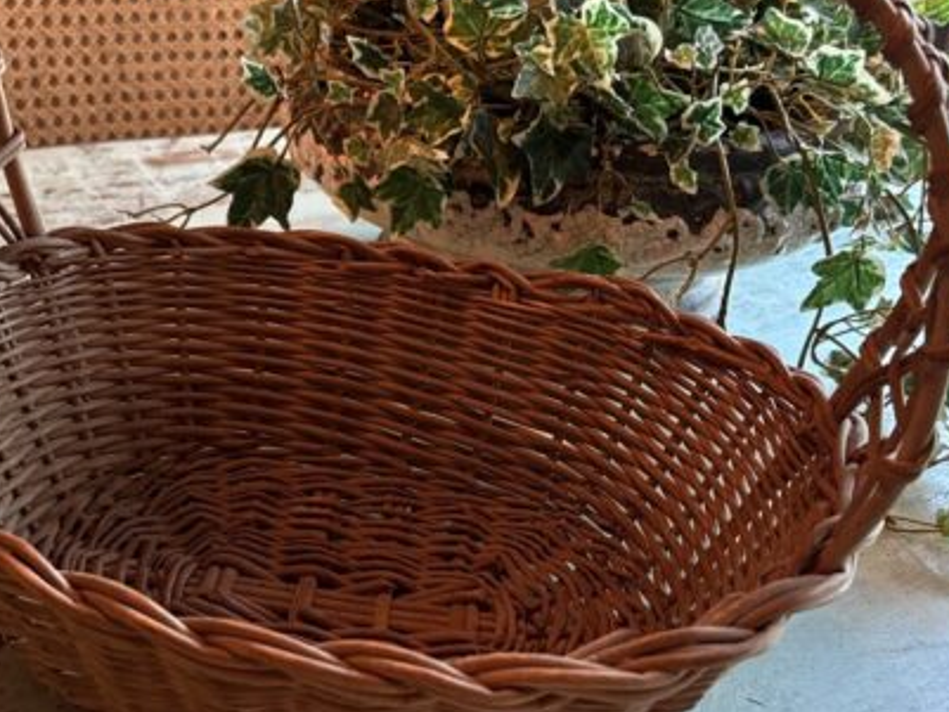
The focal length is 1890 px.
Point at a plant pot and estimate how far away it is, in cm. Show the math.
Position in the image: (635, 235)
Edges: (299, 164), (810, 235)
Apparent span = sqrt((810 - 299)^2 + (235 - 164)^2) = 516 px
Real span: about 22.9 cm
Distance = focal length * real span / apparent span = 1890 * 22.9 / 516 = 83.9 cm
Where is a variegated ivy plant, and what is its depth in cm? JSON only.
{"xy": [673, 105], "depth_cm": 77.9}
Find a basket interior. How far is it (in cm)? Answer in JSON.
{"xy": [375, 443], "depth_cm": 84.7}
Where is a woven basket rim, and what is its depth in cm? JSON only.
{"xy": [353, 656], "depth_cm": 58.5}
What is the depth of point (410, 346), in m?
0.84
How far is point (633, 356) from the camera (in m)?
0.81
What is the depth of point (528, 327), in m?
0.83
